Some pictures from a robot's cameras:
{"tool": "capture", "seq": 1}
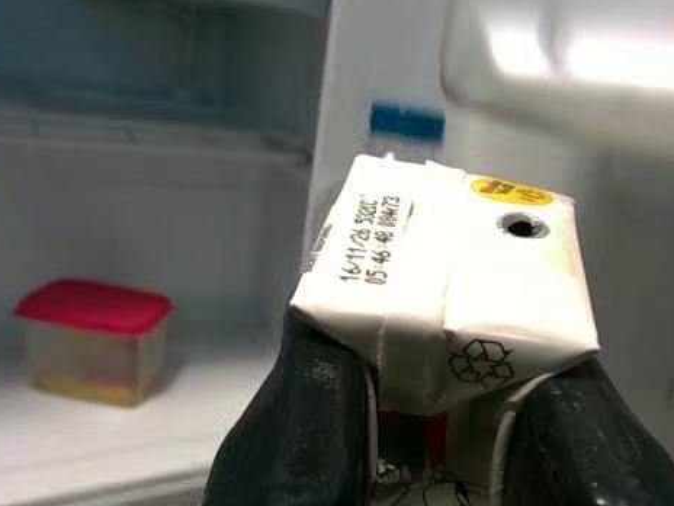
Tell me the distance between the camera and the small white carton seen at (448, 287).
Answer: 7.2 cm, roughly.
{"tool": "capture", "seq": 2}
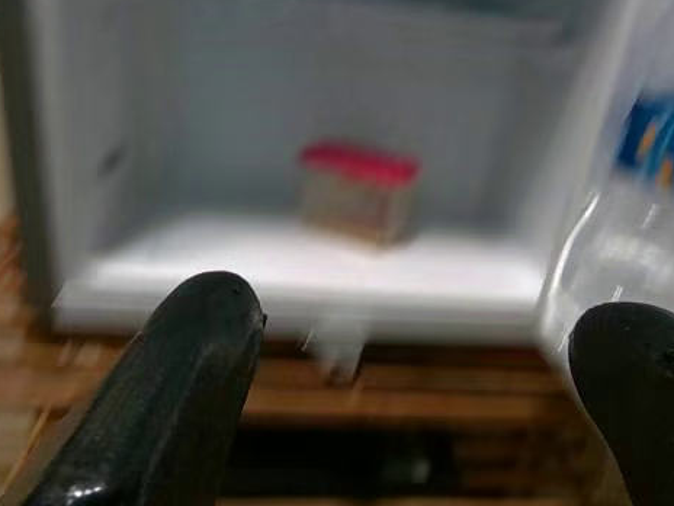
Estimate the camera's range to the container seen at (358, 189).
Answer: Estimated at 46.6 cm.
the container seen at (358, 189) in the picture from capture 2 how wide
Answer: Roughly 9.0 cm.
